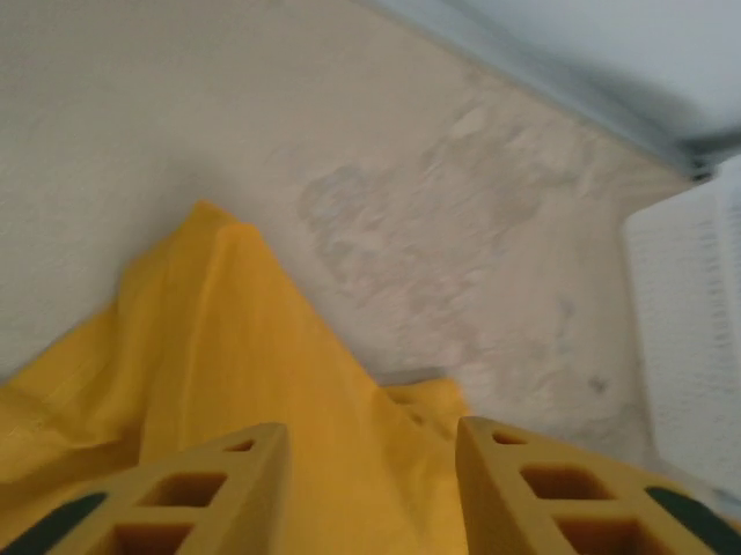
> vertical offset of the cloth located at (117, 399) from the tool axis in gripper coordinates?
0.057 m down
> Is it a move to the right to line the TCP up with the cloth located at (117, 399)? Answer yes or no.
no
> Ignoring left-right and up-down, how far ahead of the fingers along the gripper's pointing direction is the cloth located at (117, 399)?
0.075 m
